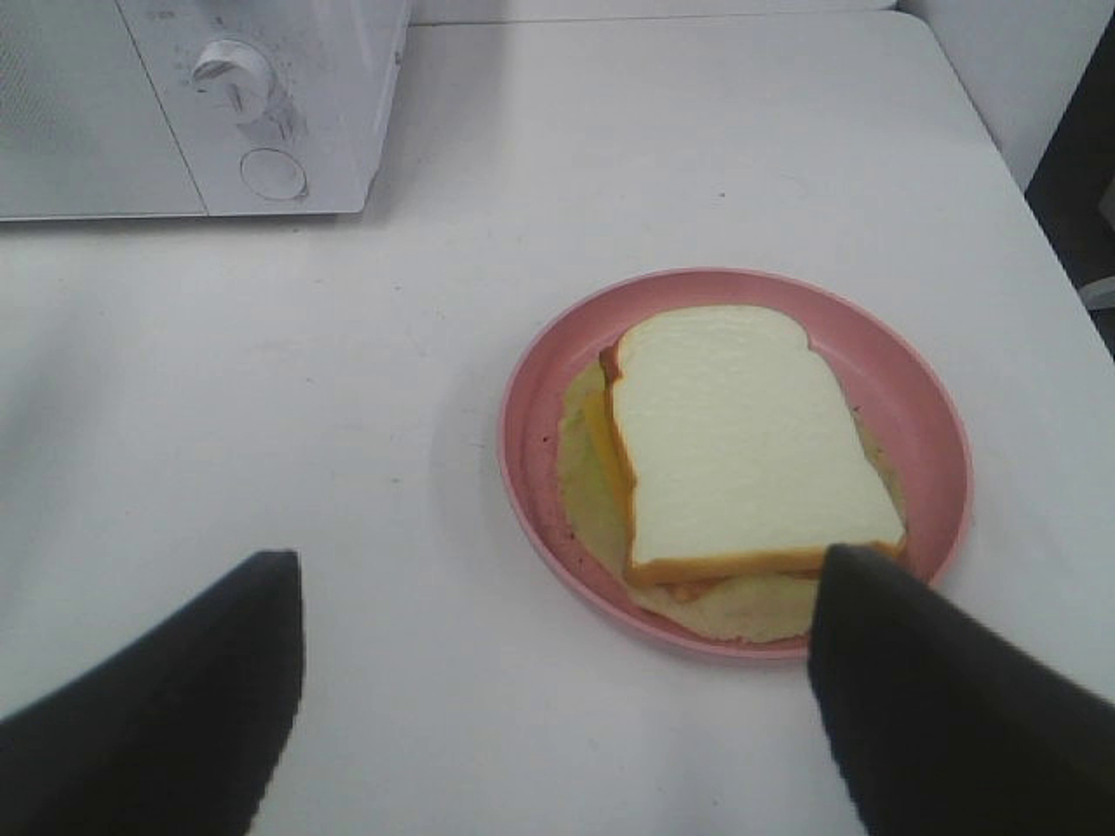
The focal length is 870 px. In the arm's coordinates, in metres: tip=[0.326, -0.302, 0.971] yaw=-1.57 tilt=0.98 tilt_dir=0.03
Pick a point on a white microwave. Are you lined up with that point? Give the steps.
White microwave: pixel (314, 103)
Going straight down, the gripper lands: below the image
Offset right in the image: about -0.130 m
Offset up in the image: about 0.345 m
Image right, in the arm's axes = (cos(yaw), sin(yaw)) = (cos(-1.57), sin(-1.57)) = (0.001, -1.000)
Image up, in the arm's axes = (-sin(yaw), cos(yaw)) = (1.000, 0.001)
Move = offset right * image right + offset up * image up = -0.130 * (0.001, -1.000) + 0.345 * (1.000, 0.001) = (0.345, 0.130) m
Goal = tip + move = (0.326, -0.302) + (0.345, 0.130) = (0.671, -0.172) m
Length of the move = sqrt(0.345^2 + 0.130^2) = 0.369 m
Lined up (within 0.02 m)? 0.369 >= 0.02, so no
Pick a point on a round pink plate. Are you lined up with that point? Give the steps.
Round pink plate: pixel (539, 394)
Going straight down, the gripper lands: below the image
Offset right in the image: about -0.012 m
Offset up in the image: about 0.201 m
Image right, in the arm's axes = (cos(yaw), sin(yaw)) = (cos(-1.57), sin(-1.57)) = (0.001, -1.000)
Image up, in the arm's axes = (-sin(yaw), cos(yaw)) = (1.000, 0.001)
Move = offset right * image right + offset up * image up = -0.012 * (0.001, -1.000) + 0.201 * (1.000, 0.001) = (0.201, 0.012) m
Goal = tip + move = (0.326, -0.302) + (0.201, 0.012) = (0.527, -0.290) m
Length of the move = sqrt(0.201^2 + 0.012^2) = 0.201 m
Lined up (within 0.02 m)? 0.201 >= 0.02, so no
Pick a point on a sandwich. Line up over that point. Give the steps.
Sandwich: pixel (743, 444)
Going straight down, the gripper lands: below the image
Offset right in the image: about 0.074 m
Offset up in the image: about 0.144 m
Image right, in the arm's axes = (cos(yaw), sin(yaw)) = (cos(-1.57), sin(-1.57)) = (0.001, -1.000)
Image up, in the arm's axes = (-sin(yaw), cos(yaw)) = (1.000, 0.001)
Move = offset right * image right + offset up * image up = 0.074 * (0.001, -1.000) + 0.144 * (1.000, 0.001) = (0.144, -0.074) m
Goal = tip + move = (0.326, -0.302) + (0.144, -0.074) = (0.470, -0.376) m
Length of the move = sqrt(0.144^2 + (-0.074)^2) = 0.162 m
Lined up already (within 0.02 m)? 0.162 >= 0.02, so no
